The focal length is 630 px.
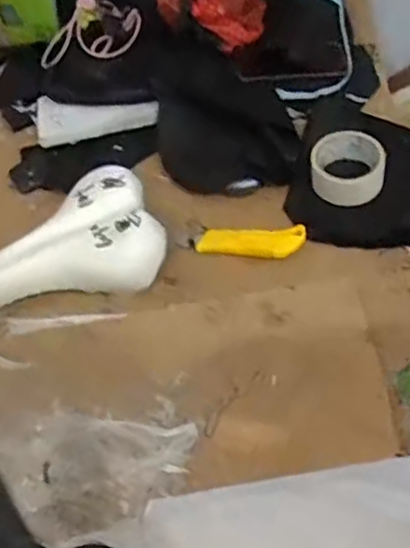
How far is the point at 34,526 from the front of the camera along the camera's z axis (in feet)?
2.059

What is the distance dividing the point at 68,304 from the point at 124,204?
0.447ft

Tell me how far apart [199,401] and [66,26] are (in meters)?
0.609

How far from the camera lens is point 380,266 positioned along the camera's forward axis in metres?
0.726

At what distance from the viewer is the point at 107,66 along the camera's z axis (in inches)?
37.58

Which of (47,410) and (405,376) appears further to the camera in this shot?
(47,410)

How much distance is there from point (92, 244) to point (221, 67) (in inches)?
13.24

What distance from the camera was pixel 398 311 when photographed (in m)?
0.701

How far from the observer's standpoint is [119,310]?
30.09 inches

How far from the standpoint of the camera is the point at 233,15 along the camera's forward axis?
2.856ft

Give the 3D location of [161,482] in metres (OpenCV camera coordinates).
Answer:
(-0.042, 0.208, 0.629)

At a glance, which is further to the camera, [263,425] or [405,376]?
[263,425]

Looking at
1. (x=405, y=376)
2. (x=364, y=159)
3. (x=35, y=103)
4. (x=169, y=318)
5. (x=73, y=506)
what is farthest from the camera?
(x=35, y=103)

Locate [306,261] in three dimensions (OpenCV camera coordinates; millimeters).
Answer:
(122, -14, 738)

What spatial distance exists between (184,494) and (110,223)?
306mm

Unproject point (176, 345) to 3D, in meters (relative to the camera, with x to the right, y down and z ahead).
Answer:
(-0.029, 0.079, 0.690)

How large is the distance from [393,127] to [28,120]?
0.527m

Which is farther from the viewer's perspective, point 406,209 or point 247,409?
point 406,209

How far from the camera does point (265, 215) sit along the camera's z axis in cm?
78.2

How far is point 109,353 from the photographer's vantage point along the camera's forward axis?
71.3 centimetres

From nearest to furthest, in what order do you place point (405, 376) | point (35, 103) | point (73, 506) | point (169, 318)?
point (405, 376)
point (73, 506)
point (169, 318)
point (35, 103)

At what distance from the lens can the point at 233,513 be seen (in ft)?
1.950

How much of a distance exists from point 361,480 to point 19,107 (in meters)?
0.733
